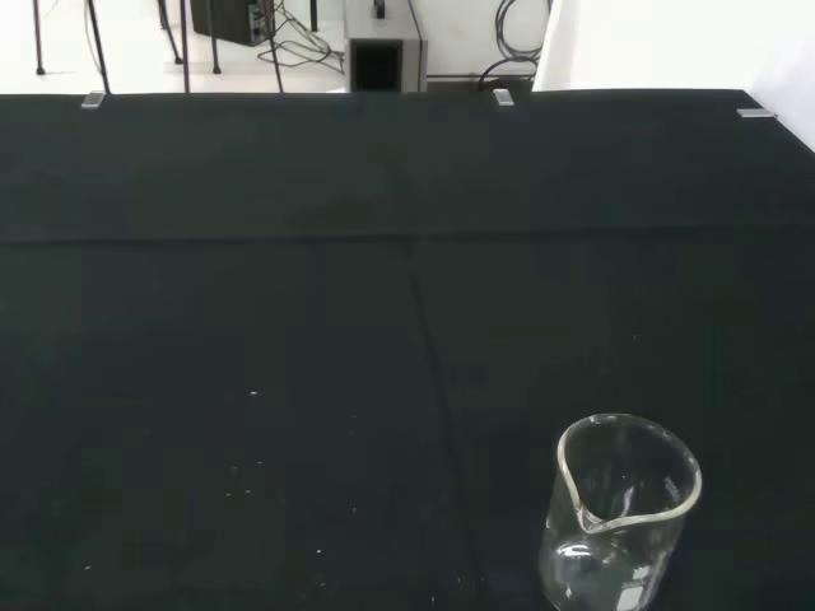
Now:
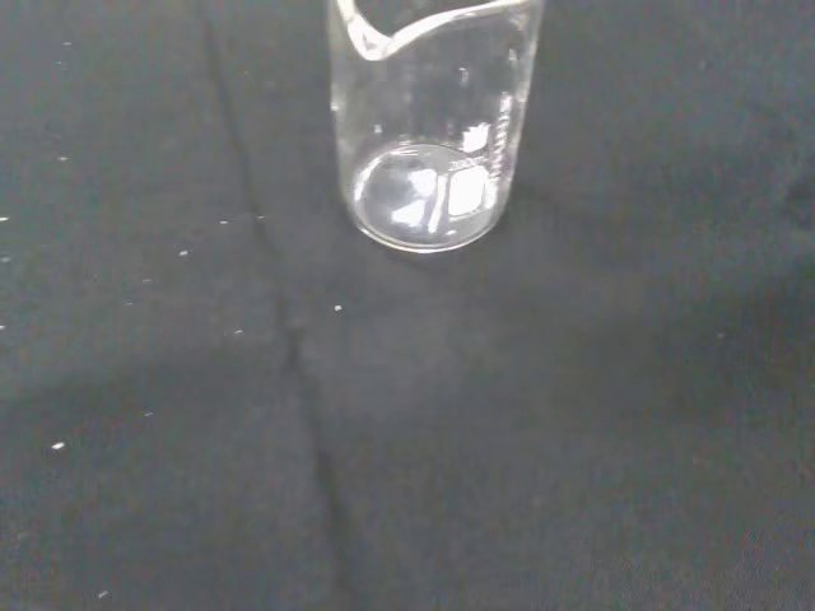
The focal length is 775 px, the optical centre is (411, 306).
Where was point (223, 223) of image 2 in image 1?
[457, 580]
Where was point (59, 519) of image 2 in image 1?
out of view
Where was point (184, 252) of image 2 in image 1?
[432, 598]
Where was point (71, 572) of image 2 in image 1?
out of view
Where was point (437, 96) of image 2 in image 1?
[622, 550]
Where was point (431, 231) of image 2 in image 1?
out of view
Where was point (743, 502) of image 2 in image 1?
out of view
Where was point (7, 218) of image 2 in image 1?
[323, 551]
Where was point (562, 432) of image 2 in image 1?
out of view
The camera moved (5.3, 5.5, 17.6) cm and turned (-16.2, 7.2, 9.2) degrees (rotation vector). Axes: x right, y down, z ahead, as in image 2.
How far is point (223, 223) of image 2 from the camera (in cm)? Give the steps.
Same point in image 1: (457, 580)
Lens distortion: small
Corrected for the turn = (457, 580) rotated by (16.2, -7.2, -9.2) degrees = (383, 348)
Disparity in x = 383 − 223 = 160 px
Pixels from centre = 383 − 411 = -28 px
Depth = (focal length × move right − pixels from centre × move ahead) ÷ disparity = (775 × 5.3 − (-28) × 17.6) ÷ 160 = (4107.5 − (-492.8)) ÷ 160 = 4600.3 ÷ 160 = 28.8 cm
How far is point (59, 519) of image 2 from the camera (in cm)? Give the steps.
Same point in image 1: out of view, so can't triangulate
Depth ≈ 22.3 cm
